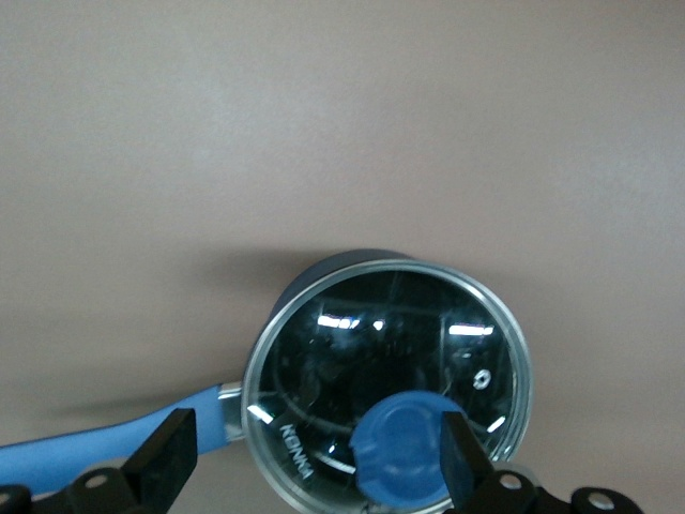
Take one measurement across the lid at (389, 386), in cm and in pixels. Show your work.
Real size ≈ 16.9 cm
Edge pixels: (243, 386), (531, 386)
Size in the image = 531 - 243 = 288 px
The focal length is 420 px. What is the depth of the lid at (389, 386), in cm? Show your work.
Distance from the camera = focal length * real size / size in the image = 420 * 16.9 / 288 = 24.6 cm
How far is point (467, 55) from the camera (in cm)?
29.6
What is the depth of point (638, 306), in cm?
34.5
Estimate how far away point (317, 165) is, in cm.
29.8
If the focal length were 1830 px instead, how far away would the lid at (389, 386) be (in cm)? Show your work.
Distance from the camera = focal length * real size / size in the image = 1830 * 16.9 / 288 = 107.4 cm
